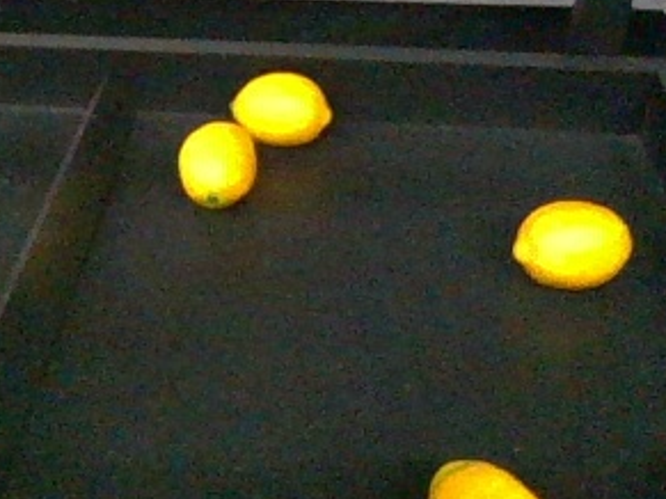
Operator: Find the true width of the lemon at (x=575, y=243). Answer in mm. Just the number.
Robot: 80
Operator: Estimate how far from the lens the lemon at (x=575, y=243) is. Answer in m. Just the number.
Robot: 0.686
